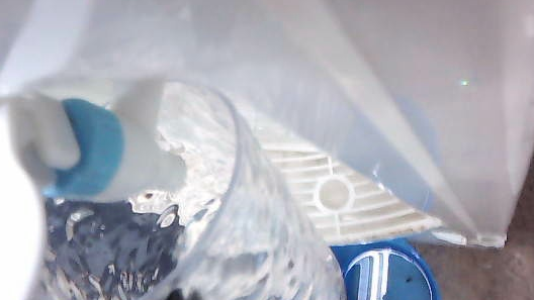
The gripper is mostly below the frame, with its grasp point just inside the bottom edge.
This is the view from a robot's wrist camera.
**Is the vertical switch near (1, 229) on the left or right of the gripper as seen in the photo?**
left

